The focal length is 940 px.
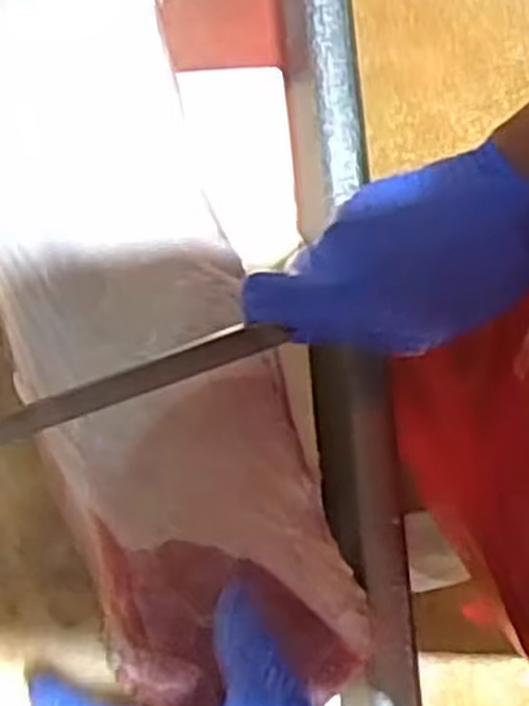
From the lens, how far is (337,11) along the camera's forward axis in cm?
55.8

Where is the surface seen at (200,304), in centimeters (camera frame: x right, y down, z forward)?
(-3.1, -2.3, 46.5)

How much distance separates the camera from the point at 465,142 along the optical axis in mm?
1526

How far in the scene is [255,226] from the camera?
0.54 m

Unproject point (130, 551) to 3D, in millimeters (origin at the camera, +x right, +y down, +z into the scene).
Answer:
(-62, 93, 439)

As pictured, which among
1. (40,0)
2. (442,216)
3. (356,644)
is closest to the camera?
(442,216)

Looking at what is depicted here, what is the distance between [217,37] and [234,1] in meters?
0.03

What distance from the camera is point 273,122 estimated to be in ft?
1.82

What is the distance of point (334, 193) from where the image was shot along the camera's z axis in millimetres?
539

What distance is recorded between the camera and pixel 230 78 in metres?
0.56

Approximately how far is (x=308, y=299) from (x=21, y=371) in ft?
0.52

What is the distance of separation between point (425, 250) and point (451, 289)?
2.0 centimetres

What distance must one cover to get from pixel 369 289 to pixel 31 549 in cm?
23.1

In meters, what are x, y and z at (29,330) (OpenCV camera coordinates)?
(-0.115, -0.011, 0.469)

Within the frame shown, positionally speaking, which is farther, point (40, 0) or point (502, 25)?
point (502, 25)

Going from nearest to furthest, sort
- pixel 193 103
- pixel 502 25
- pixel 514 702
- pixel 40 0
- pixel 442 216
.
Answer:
pixel 442 216 < pixel 40 0 < pixel 193 103 < pixel 514 702 < pixel 502 25

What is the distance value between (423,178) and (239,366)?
129 millimetres

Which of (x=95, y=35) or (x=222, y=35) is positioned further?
(x=222, y=35)

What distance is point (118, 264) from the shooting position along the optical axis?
18.16 inches

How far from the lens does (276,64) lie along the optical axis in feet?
1.86

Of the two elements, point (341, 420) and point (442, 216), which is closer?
point (442, 216)

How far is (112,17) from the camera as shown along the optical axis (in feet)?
1.70

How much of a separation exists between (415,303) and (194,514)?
0.14 m
